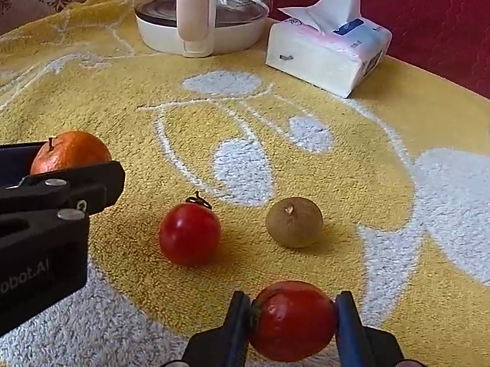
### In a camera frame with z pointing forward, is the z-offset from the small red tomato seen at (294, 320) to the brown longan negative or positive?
positive

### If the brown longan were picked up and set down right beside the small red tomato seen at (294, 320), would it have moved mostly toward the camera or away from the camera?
toward the camera

